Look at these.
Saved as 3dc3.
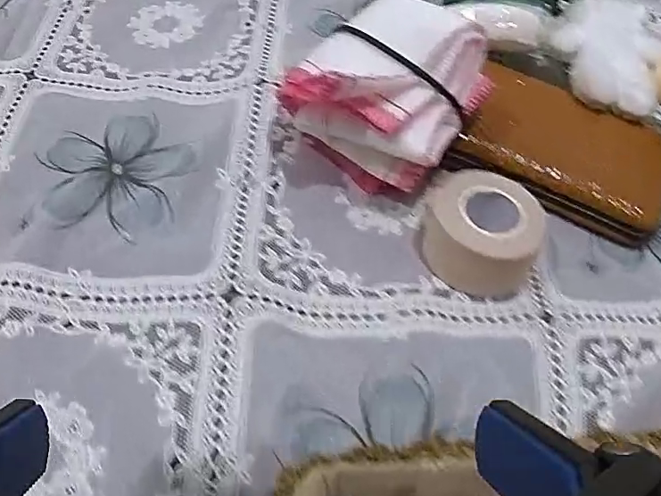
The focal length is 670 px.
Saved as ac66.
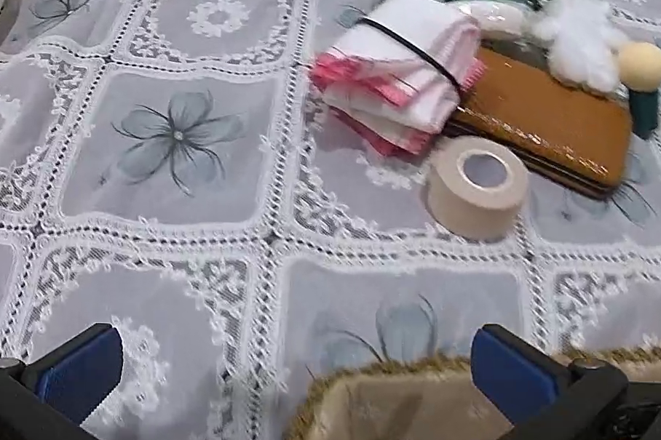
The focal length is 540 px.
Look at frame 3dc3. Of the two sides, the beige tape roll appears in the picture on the right.
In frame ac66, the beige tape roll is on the right.
